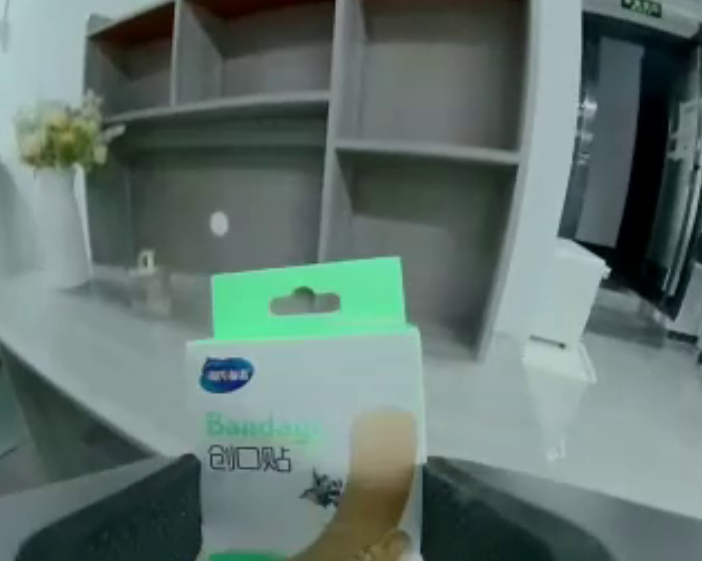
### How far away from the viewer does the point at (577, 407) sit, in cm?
About 80.5 cm.

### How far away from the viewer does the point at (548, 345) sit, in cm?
About 93.0 cm.

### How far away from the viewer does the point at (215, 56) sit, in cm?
About 56.0 cm.

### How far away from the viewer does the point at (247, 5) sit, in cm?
About 50.4 cm.

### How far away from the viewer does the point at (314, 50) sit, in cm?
About 52.8 cm.

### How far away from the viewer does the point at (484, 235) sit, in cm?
About 53.0 cm.

